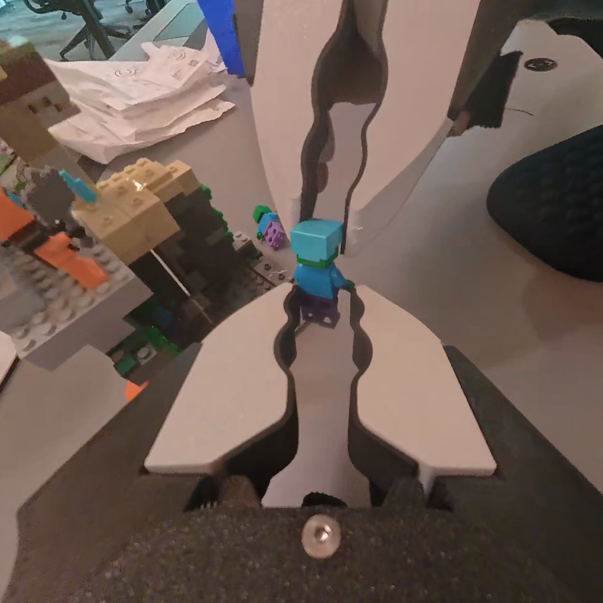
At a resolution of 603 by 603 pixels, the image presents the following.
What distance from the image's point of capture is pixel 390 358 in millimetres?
87

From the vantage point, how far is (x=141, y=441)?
6.8 centimetres

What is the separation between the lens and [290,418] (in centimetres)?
7.2

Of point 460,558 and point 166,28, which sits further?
point 166,28

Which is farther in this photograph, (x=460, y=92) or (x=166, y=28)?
(x=166, y=28)

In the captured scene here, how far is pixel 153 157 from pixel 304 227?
0.356m

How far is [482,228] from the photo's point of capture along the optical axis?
24.4 centimetres

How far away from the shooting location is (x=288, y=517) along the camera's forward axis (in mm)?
50

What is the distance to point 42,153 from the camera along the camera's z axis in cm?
15.5

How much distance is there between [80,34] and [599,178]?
13.203 feet

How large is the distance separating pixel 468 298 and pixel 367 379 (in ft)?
0.540

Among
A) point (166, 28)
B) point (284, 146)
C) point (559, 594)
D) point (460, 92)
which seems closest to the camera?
point (559, 594)

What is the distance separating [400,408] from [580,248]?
0.211 m

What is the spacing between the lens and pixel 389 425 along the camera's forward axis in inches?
2.69

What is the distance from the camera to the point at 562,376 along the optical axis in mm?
171

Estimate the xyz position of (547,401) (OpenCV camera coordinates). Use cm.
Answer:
(13.6, 5.5, 16.5)

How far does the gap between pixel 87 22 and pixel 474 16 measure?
3.497 meters

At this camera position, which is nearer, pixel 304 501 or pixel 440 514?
pixel 440 514

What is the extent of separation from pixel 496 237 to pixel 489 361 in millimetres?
105

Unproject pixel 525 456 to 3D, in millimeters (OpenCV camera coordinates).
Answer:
(45, 31, 60)

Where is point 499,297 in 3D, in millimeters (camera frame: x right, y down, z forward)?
(134, -2, 207)

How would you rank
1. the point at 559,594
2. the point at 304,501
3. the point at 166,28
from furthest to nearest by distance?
1. the point at 166,28
2. the point at 304,501
3. the point at 559,594

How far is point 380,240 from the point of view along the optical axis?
0.257 metres
